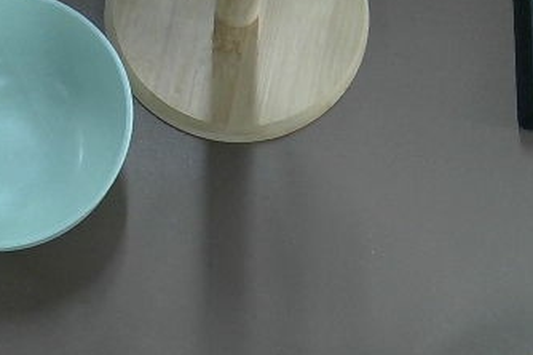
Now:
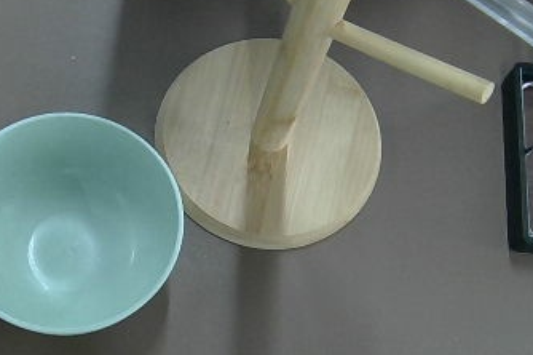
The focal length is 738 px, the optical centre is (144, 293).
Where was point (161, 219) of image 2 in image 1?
[110, 111]
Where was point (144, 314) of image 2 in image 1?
[95, 222]
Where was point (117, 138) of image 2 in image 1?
[52, 16]
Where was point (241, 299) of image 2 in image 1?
[210, 201]
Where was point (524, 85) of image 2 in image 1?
out of view
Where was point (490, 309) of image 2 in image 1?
[497, 198]
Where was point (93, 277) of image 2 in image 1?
[38, 184]
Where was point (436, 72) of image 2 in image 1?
out of view
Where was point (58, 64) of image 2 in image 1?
out of view
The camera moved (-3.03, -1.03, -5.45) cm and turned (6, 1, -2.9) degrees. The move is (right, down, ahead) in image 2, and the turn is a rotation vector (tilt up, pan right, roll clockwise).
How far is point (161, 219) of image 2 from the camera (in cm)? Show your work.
Match in image 1: (110, 111)
Lens distortion: small
With the camera's turn undone = (110, 111) rotated by (-6, -1, 2.9) degrees = (105, 189)
Shift in x = 105 - 161 = -56 px
Pixels from centre = 105 - 144 = -39 px
Depth = (focal length · move right - pixels from centre · move ahead) / shift = (738 · (-3.03) - (-39) · (-5.45)) / (-56) = (-2236.14 - 212.55) / (-56) = -2448.69 / (-56) = 43.7 cm
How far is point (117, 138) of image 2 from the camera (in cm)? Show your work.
Match in image 1: (52, 16)
Lens distortion: small
With the camera's turn undone = (52, 16) rotated by (-6, -1, 2.9) degrees = (54, 96)
Shift in x = 54 - 117 = -63 px
Pixels from centre = 54 - 144 = -90 px
Depth = (focal length · move right - pixels from centre · move ahead) / shift = (738 · (-3.03) - (-90) · (-5.45)) / (-63) = (-2236.14 - 490.5) / (-63) = -2726.64 / (-63) = 43.3 cm
